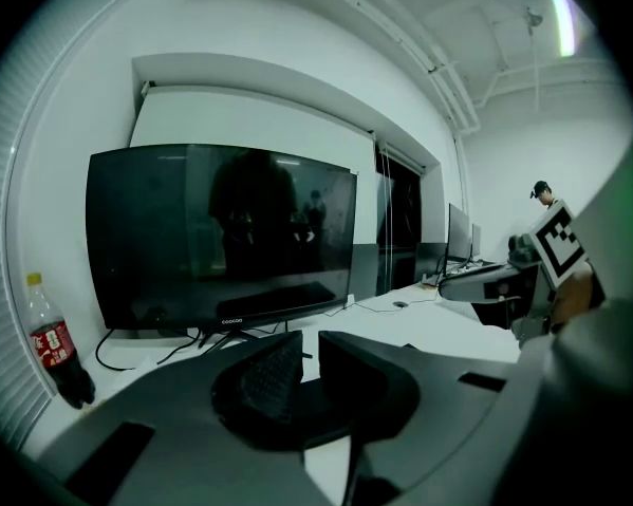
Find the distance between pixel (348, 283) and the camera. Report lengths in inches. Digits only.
17.3
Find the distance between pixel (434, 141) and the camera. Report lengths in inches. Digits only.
47.1
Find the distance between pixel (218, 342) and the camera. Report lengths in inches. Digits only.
12.9
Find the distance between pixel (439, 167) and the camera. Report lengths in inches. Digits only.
49.1
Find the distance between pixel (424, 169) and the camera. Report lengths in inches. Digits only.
54.0
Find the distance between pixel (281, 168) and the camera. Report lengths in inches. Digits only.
12.0
